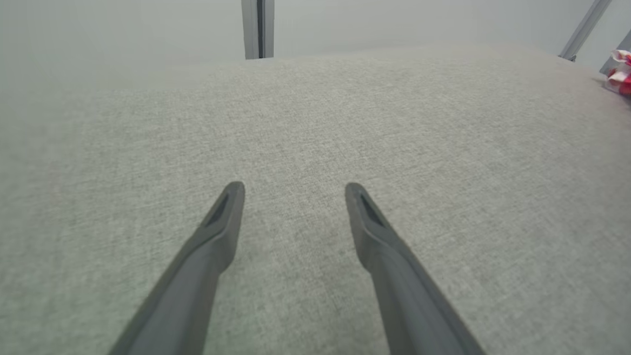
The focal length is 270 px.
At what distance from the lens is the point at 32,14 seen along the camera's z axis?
36.8 centimetres

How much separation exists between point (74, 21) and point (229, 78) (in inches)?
16.08

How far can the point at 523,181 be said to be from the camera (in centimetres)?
15.7

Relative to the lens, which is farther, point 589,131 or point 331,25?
point 331,25

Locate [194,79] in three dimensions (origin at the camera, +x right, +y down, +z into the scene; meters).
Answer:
(-0.105, -0.086, 0.223)

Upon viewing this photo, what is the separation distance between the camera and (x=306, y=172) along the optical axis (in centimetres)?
14.5

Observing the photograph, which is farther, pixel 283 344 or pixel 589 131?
pixel 589 131

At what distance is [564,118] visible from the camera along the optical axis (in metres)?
0.220

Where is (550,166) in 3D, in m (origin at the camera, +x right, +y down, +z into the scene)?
(0.148, -0.007, 0.170)

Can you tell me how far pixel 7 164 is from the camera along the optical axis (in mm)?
136

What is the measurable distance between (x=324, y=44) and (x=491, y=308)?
0.619 meters

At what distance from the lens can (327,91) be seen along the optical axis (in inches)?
8.43

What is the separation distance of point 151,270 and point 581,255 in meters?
0.193

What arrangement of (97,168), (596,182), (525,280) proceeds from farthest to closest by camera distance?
(596,182) → (97,168) → (525,280)

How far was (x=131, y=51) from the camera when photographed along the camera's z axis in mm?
464

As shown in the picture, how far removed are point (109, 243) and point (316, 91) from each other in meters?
0.169

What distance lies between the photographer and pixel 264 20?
0.525 m

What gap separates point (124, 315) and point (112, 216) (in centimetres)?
4.9

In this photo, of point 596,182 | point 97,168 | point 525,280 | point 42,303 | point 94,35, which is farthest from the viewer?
point 94,35

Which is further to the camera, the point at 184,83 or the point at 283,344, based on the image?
the point at 184,83

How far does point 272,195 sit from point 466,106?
17.6 centimetres

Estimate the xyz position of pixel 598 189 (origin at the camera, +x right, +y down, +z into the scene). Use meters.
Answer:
(0.172, 0.008, 0.161)

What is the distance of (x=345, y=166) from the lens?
0.495 ft
